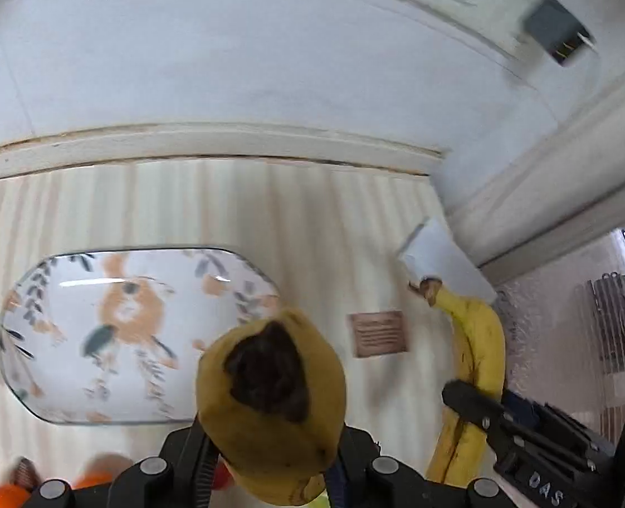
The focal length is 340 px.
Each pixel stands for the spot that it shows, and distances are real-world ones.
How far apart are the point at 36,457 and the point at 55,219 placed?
0.816 feet

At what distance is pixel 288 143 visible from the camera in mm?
408

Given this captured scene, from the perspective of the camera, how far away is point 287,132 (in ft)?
1.298

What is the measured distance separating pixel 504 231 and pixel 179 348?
1.483ft

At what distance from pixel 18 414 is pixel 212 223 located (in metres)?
0.283

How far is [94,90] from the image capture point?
0.857 feet

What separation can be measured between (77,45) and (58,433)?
35.2 centimetres

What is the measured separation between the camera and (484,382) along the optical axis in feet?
0.592

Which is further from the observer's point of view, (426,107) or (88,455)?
(426,107)

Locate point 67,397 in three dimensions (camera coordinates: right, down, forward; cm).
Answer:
(-21.2, 11.8, 22.1)

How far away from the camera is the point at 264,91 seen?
33.6 centimetres

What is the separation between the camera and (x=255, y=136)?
1.259 feet

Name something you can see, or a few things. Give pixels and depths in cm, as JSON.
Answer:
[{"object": "flowered plate", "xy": [130, 333], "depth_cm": 27.1}]

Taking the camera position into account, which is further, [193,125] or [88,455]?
[193,125]

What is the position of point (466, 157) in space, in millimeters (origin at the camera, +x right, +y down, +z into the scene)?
(245, -159, 491)

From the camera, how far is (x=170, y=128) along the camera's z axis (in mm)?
340

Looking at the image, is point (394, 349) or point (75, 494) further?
point (394, 349)

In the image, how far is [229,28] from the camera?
25.1cm
